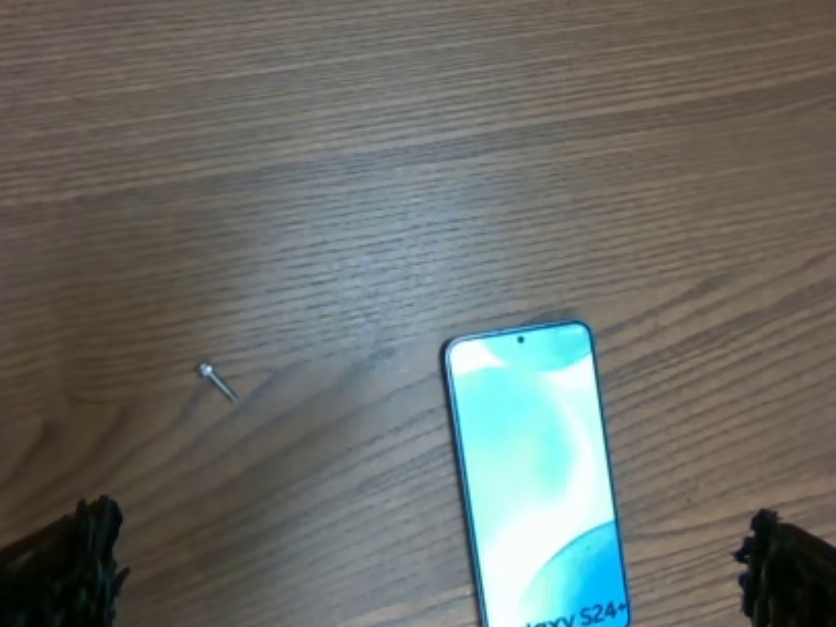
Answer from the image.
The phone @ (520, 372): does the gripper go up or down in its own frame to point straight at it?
Down.
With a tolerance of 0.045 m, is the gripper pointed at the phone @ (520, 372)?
No.
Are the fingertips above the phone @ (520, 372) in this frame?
No.
